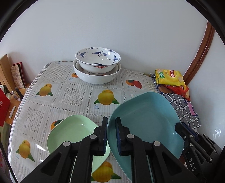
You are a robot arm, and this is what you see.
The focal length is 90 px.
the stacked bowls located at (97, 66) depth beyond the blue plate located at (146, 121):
125 mm
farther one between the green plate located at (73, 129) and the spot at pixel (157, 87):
the spot at pixel (157, 87)
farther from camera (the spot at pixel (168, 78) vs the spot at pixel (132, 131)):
the spot at pixel (168, 78)
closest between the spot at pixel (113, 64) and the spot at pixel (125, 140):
the spot at pixel (125, 140)
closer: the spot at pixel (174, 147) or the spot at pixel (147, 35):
the spot at pixel (174, 147)
